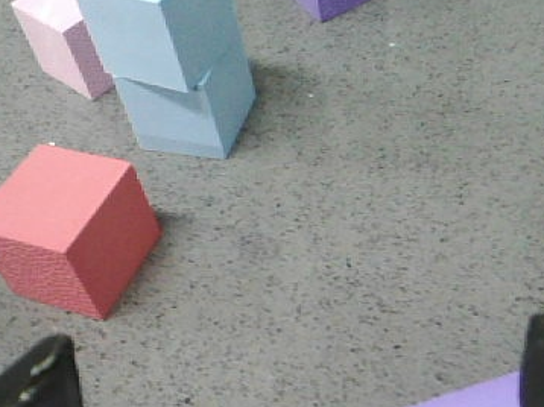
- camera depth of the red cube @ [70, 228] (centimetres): 36.3
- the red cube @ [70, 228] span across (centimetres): 8.3
